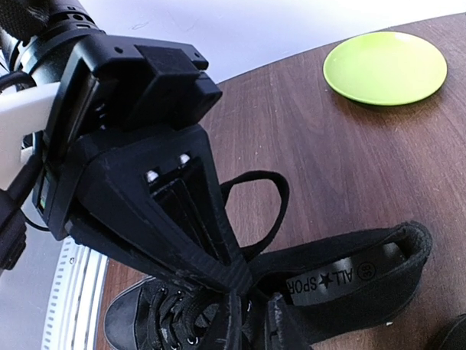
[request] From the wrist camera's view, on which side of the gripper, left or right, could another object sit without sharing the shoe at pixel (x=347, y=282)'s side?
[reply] left
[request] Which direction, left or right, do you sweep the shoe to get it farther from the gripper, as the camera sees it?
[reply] right
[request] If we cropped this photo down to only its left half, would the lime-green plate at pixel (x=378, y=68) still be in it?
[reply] no
